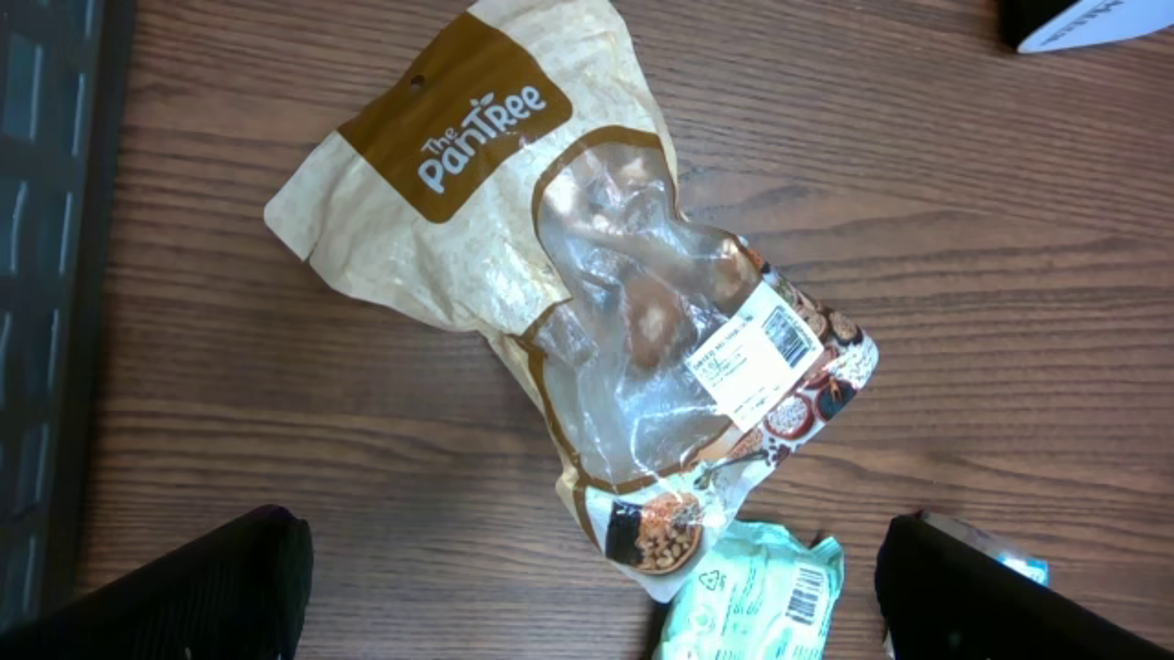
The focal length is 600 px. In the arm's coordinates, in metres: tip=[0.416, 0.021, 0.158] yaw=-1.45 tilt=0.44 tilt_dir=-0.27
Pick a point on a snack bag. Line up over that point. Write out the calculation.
Snack bag: at (474, 209)
Where the gripper would land: (519, 390)
Error right in the image ≈ -0.019 m
Error up in the image ≈ 0.069 m
Image right, in the arm's axes = (cos(yaw), sin(yaw)) = (cos(-1.45), sin(-1.45)) = (0.121, -0.993)
Image up, in the arm's axes = (-sin(yaw), cos(yaw)) = (0.993, 0.121)
Move = error right × image right + error up × image up = -0.019 × (0.121, -0.993) + 0.069 × (0.993, 0.121) = (0.066, 0.027) m
Goal = tip + move = (0.416, 0.021) + (0.066, 0.027) = (0.482, 0.048) m
Distance to move = √(0.066² + 0.027²) = 0.071 m
Already lined up (within 0.02 m)? 0.071 ≥ 0.02, so no
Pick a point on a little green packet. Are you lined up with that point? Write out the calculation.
Little green packet: at (760, 593)
Where the gripper would land: (519, 390)
Error right in the image ≈ 0.103 m
Error up in the image ≈ -0.087 m
Image right, in the arm's axes = (cos(yaw), sin(yaw)) = (cos(-1.45), sin(-1.45)) = (0.121, -0.993)
Image up, in the arm's axes = (-sin(yaw), cos(yaw)) = (0.993, 0.121)
Move = error right × image right + error up × image up = 0.103 × (0.121, -0.993) + (-0.087) × (0.993, 0.121) = (-0.074, -0.113) m
Goal = tip + move = (0.416, 0.021) + (-0.074, -0.113) = (0.342, -0.092) m
Distance to move = √((-0.074)² + (-0.113)²) = 0.135 m
Lined up (within 0.02 m)? 0.135 ≥ 0.02, so no
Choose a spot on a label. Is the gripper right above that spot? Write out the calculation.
Label: at (753, 360)
Where the gripper would land: (519, 390)
Error right in the image ≈ 0.089 m
Error up in the image ≈ 0.016 m
Image right, in the arm's axes = (cos(yaw), sin(yaw)) = (cos(-1.45), sin(-1.45)) = (0.121, -0.993)
Image up, in the arm's axes = (-sin(yaw), cos(yaw)) = (0.993, 0.121)
Move = error right × image right + error up × image up = 0.089 × (0.121, -0.993) + 0.016 × (0.993, 0.121) = (0.027, -0.086) m
Goal = tip + move = (0.416, 0.021) + (0.027, -0.086) = (0.443, -0.065) m
Distance to move = √(0.027² + (-0.086)²) = 0.090 m
Lined up (within 0.02 m)? 0.090 ≥ 0.02, so no
